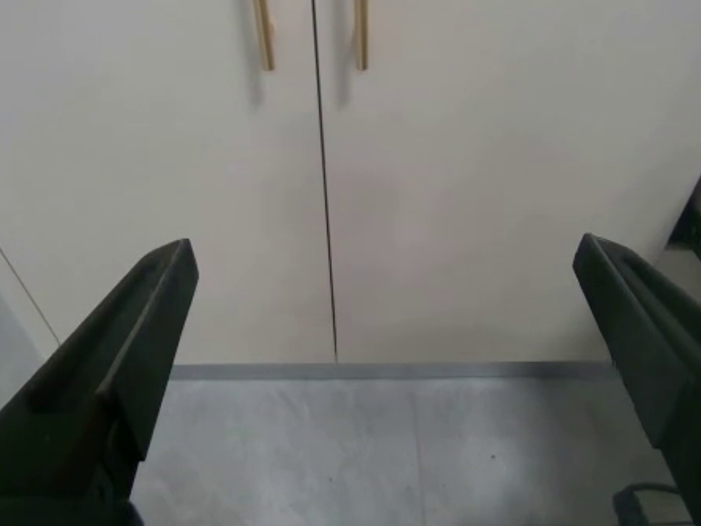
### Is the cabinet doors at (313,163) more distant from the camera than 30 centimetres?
Yes

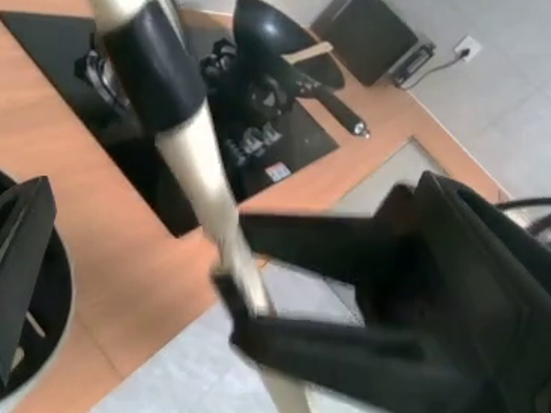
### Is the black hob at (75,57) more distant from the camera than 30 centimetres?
Yes

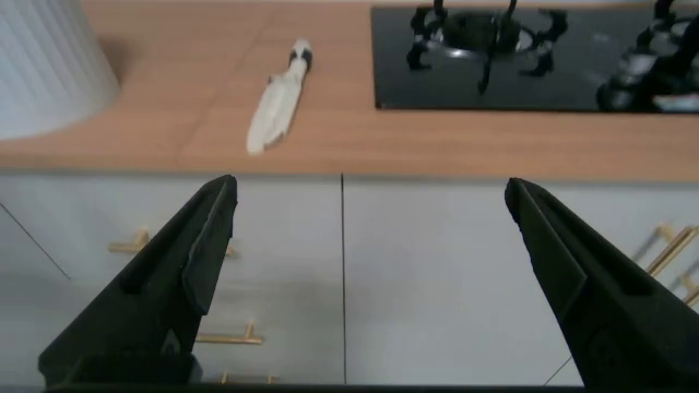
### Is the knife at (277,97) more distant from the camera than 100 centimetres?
No

